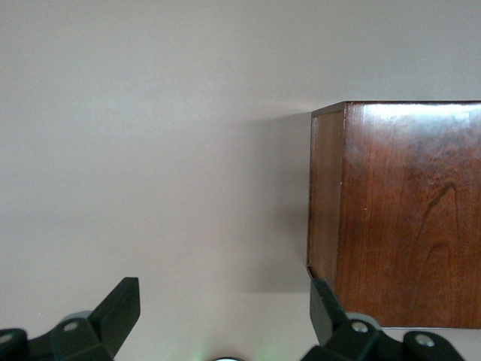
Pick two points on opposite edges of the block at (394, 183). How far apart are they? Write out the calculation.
True size ≈ 33.7 cm
Endpoints: (394, 102), (394, 326)
Apparent size = 326 - 102 = 224 px
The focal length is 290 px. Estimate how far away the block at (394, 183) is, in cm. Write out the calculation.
Distance = focal length · true size / apparent size = 290 · 33.7 / 224 = 43.6 cm
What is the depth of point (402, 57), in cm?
58.2
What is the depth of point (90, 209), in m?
0.648
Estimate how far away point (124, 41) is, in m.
0.587
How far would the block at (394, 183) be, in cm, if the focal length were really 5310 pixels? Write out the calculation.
Distance = focal length · true size / apparent size = 5310 · 33.7 / 224 = 798.9 cm
